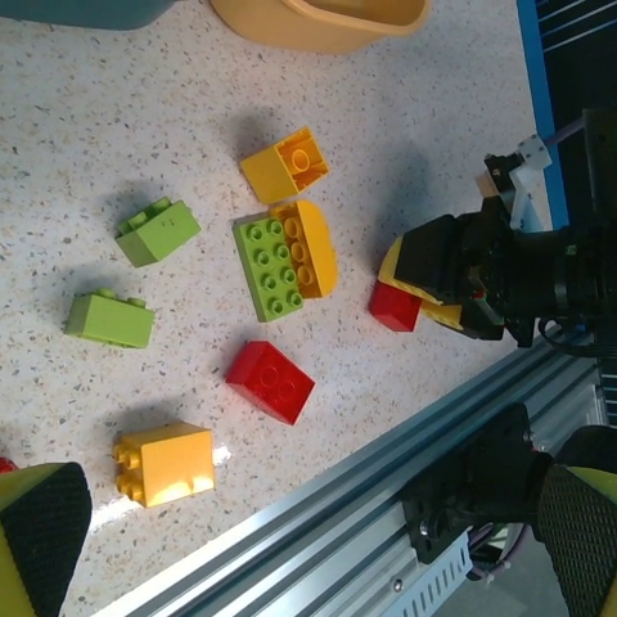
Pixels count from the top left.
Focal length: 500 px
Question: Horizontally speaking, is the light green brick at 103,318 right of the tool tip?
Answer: nope

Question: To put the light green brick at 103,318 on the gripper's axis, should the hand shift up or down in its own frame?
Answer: down

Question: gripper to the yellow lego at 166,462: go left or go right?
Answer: left

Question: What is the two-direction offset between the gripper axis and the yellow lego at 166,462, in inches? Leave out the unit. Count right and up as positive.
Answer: (-2.9, -4.3)

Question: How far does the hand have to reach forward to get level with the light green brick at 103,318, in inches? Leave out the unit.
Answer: 5.4

